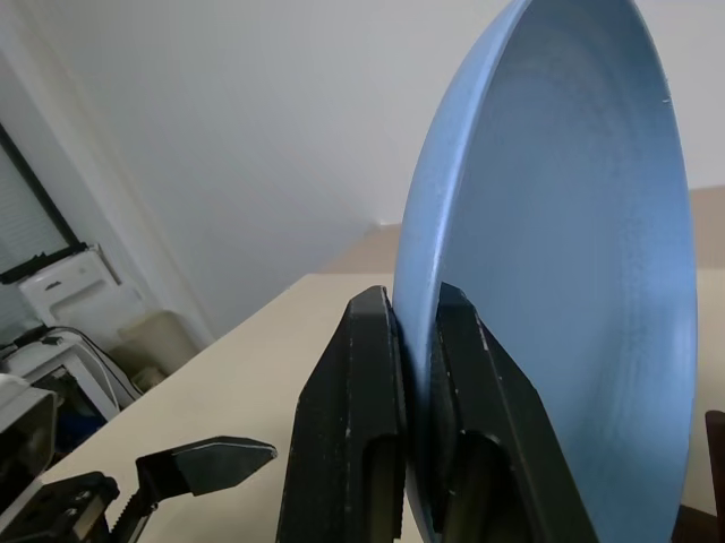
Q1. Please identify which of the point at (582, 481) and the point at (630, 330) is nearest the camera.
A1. The point at (582, 481).

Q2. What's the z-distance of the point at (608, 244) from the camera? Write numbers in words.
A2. One hundred eighty-nine millimetres.

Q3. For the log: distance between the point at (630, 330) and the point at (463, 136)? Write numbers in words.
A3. One hundred seventy millimetres.

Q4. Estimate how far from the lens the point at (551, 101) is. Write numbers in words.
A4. One hundred forty-two millimetres.

